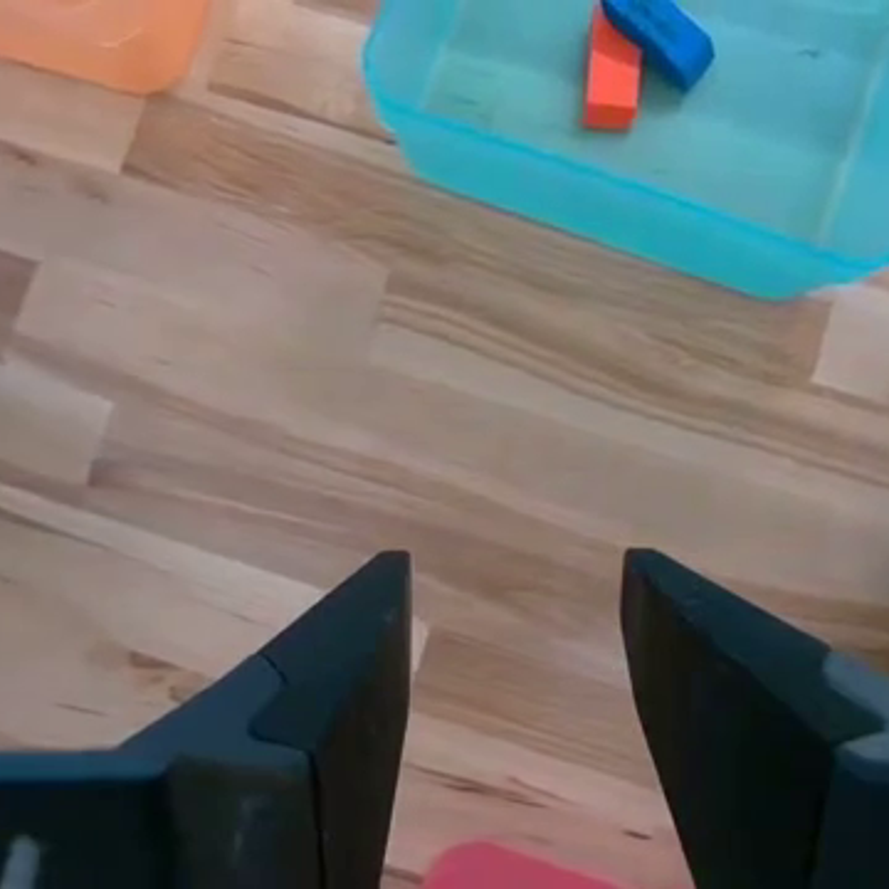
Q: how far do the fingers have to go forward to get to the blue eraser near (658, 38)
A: Looks like 25.1 centimeters.
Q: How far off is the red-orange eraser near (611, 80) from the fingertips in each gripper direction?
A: Estimate: 5.2 centimeters to the right, 8.0 centimeters up and 25.1 centimeters forward.
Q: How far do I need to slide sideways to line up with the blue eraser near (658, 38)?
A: 6.9 centimeters to the right, roughly.
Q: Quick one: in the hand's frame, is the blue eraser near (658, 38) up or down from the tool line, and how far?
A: The up/down move of the end effector in its own frame that lines it up with the blue eraser near (658, 38) is 9.6 centimeters up.
